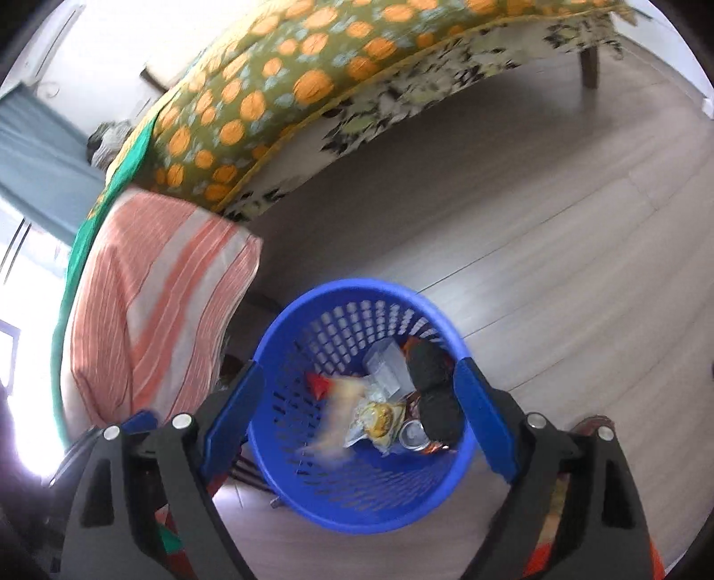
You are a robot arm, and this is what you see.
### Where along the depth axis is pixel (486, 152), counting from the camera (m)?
Roughly 0.532 m from the viewpoint.

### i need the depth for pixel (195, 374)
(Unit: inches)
The depth is 11.3 in.

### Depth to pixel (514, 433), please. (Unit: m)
0.060 m from the camera.

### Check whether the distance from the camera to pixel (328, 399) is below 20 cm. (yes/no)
no

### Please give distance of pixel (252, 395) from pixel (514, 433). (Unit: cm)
Estimated: 8.9 cm.

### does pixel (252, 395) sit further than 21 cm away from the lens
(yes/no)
no

